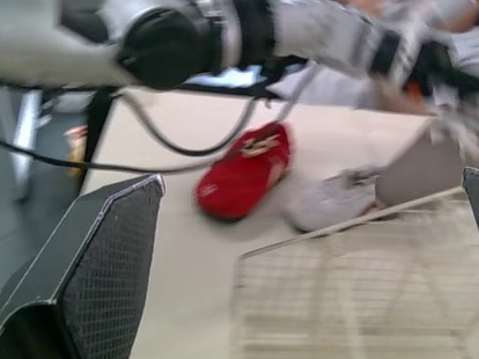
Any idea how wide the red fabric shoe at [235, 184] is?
6.8cm
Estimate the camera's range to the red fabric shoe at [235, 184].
50.5cm
